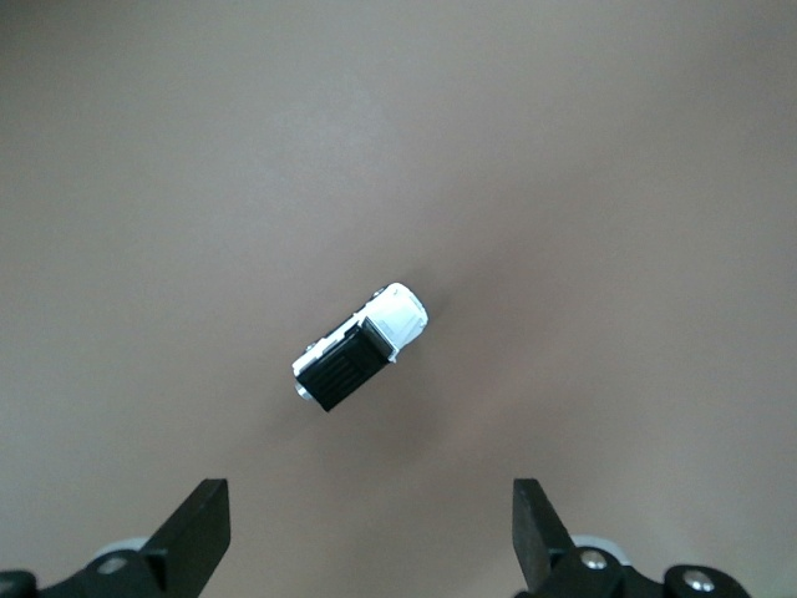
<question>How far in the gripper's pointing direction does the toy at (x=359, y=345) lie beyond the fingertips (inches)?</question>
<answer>Approximately 9.7 inches.</answer>
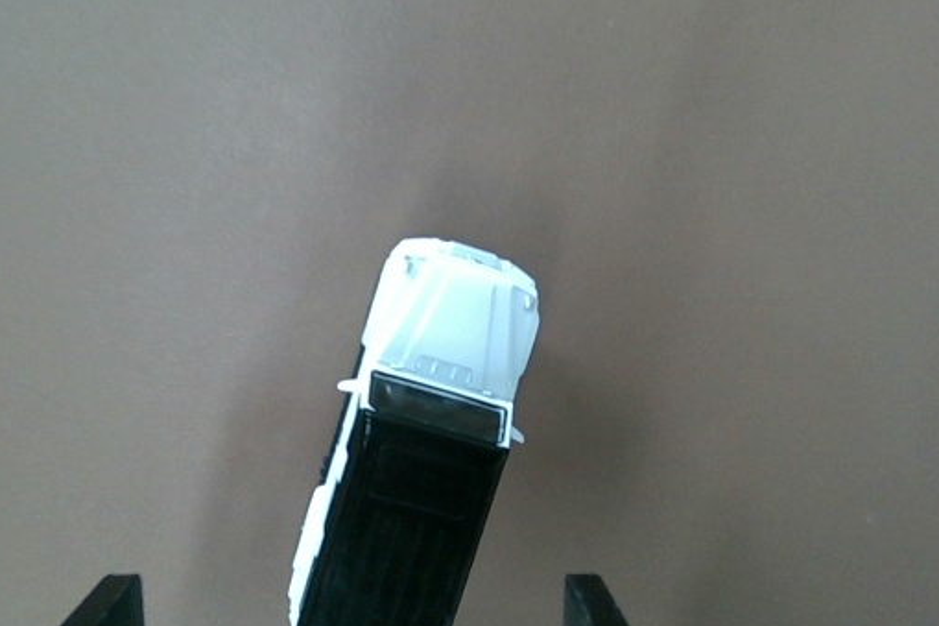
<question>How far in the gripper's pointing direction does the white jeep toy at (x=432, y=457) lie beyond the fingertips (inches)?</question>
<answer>Approximately 1.4 inches.</answer>
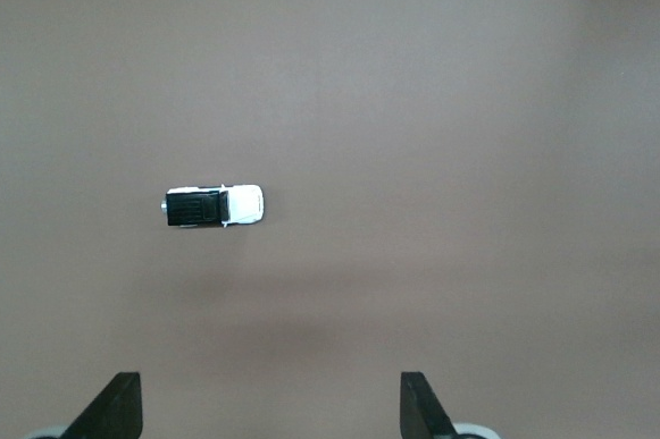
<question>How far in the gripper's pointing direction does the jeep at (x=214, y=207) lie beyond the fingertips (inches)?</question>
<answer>Approximately 16.3 inches.</answer>
